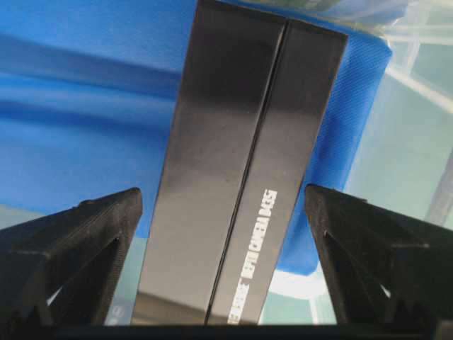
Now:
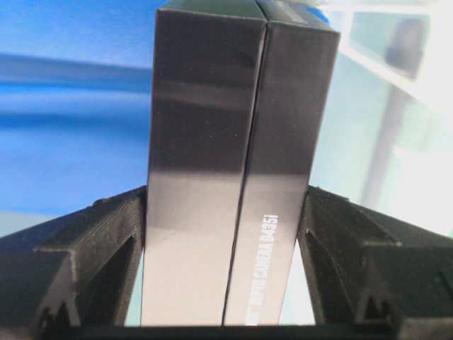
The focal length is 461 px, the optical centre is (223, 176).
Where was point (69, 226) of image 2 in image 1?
on the gripper
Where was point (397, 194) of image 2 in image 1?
hidden
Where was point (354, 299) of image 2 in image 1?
on the gripper
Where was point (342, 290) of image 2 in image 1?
on the gripper
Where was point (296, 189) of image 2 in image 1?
moved
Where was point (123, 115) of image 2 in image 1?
[165, 126]
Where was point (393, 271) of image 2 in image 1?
on the gripper
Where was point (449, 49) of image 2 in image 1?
out of view
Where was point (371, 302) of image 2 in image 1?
on the gripper
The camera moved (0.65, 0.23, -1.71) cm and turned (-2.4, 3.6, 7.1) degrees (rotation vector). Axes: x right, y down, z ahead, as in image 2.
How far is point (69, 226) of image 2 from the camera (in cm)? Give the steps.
Same point in image 1: it moves with the camera, so can't triangulate
Depth by eye ≈ 11.0 cm
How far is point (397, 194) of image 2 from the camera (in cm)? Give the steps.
Same point in image 1: hidden, so can't triangulate
Depth by eye ≈ 32.7 cm
